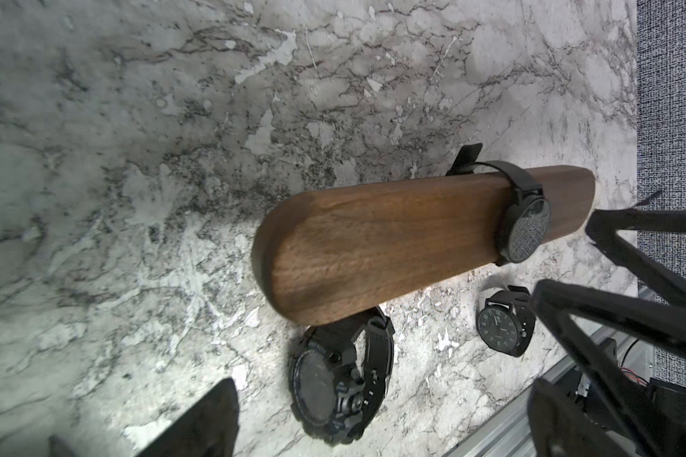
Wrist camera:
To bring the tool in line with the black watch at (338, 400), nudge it left.
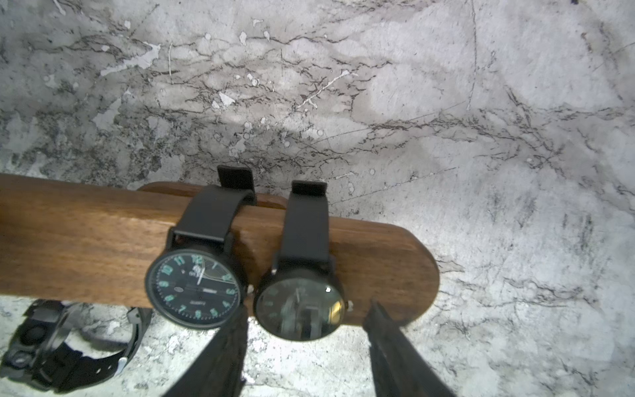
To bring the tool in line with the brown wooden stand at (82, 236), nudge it left.
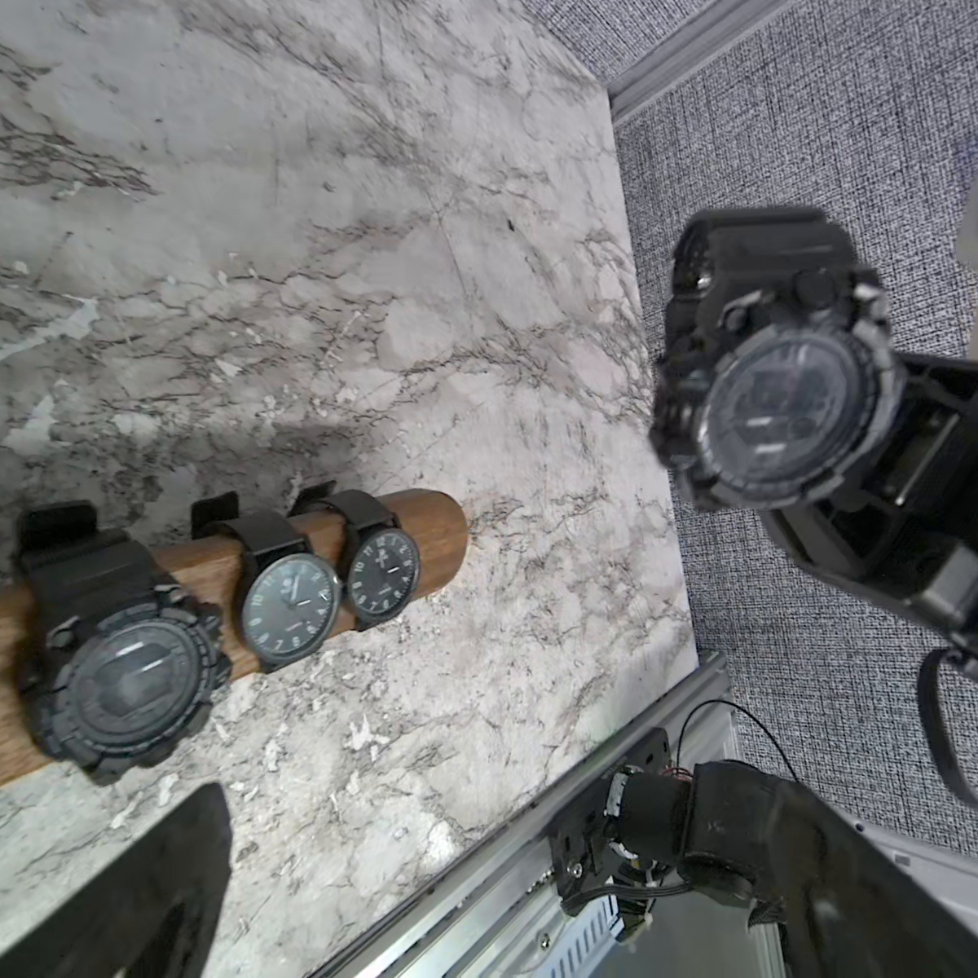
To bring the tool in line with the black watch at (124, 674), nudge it left.
